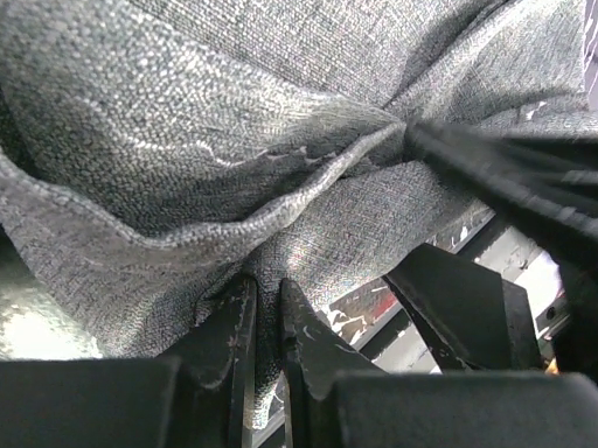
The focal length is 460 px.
[request] Which is nearer to the camera, would you say: pixel (463, 316) or pixel (214, 203)?
A: pixel (463, 316)
B: pixel (214, 203)
[reply] B
[request] Let me know whether pixel (391, 254) is farther from the camera than 7 cm.
A: No
B: Yes
[reply] B
[request] depth from camera for pixel (94, 74)
A: 4.0 cm
B: 18.5 cm
C: 39.7 cm
D: 8.7 cm
[reply] D
[request] Can you tell me whether pixel (23, 8) or pixel (272, 7) is closer to the camera?
A: pixel (272, 7)
B: pixel (23, 8)
[reply] B
[request] From where this photo was taken, how far away is pixel (367, 257)?
A: 37.7 cm
B: 15.1 cm
C: 23.9 cm
D: 9.6 cm
[reply] B
[request] What's the length of the vector from pixel (94, 74) to pixel (272, 7)?
A: 7.7 cm
B: 3.2 cm
C: 2.1 cm
D: 5.0 cm
[reply] D
